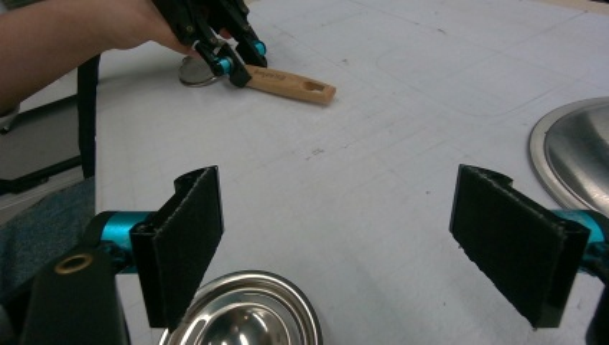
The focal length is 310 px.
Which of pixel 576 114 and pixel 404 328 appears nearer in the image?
pixel 404 328

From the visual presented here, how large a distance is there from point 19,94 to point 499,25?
0.53m

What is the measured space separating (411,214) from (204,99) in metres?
0.24

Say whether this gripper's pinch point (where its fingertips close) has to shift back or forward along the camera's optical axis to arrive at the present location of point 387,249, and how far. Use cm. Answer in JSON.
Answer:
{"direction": "forward", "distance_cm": 5.7}

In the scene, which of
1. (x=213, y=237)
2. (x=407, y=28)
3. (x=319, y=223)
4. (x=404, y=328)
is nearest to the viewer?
(x=213, y=237)

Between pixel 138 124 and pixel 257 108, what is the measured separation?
122 millimetres

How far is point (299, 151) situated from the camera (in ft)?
0.79

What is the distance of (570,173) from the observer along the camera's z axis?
0.18 m

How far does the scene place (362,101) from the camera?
27.5 cm

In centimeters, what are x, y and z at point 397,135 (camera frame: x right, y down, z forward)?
(6.9, -2.7, 23.4)

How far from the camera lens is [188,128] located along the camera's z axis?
287 mm

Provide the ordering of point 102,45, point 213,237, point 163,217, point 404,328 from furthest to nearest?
point 102,45, point 404,328, point 213,237, point 163,217

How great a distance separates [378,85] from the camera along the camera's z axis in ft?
0.95

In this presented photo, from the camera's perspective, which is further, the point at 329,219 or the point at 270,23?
the point at 270,23

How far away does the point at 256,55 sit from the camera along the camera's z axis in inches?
12.73

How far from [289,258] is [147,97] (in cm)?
27.3

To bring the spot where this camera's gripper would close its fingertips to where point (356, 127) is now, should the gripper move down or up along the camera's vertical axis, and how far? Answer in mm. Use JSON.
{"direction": "up", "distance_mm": 42}

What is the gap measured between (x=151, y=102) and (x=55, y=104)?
6.755 ft

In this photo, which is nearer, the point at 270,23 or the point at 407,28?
the point at 407,28

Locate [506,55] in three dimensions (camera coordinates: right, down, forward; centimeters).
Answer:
(19.1, -11.0, 29.3)

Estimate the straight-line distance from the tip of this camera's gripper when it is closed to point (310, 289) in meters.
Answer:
0.07

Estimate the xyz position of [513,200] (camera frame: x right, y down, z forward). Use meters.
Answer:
(0.050, 0.007, 0.075)

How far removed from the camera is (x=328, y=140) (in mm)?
243

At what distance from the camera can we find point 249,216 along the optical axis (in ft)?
0.66

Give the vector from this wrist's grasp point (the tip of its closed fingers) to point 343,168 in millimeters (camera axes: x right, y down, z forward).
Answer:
(18, -9, 106)

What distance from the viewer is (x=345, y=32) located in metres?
0.39

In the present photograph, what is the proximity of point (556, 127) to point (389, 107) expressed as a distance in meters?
0.12
